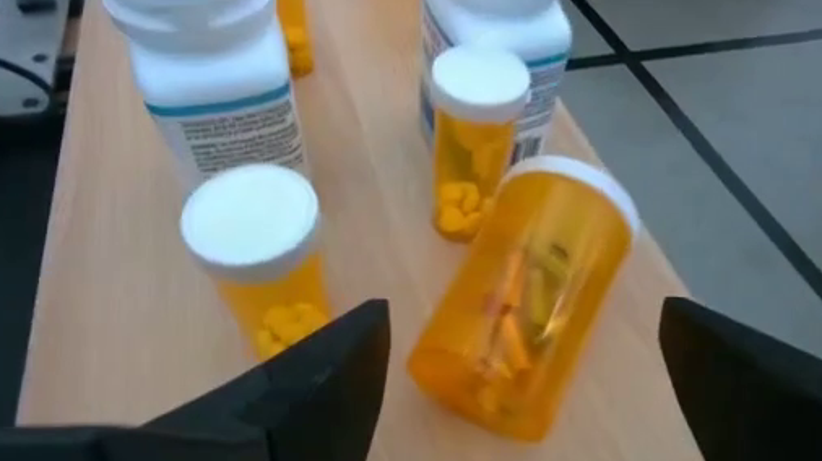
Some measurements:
Does nudging the white cap near [249, 223] toward the right edge of the picture mean closing in on the small orange bottle near [494, 356] sideways? Return JSON.
Answer: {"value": "yes"}
Which direction, left or right as seen in the image, should the white cap near [249, 223] be nudged to get it farther from the small orange bottle near [494, 356]? Return JSON.
Answer: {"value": "left"}
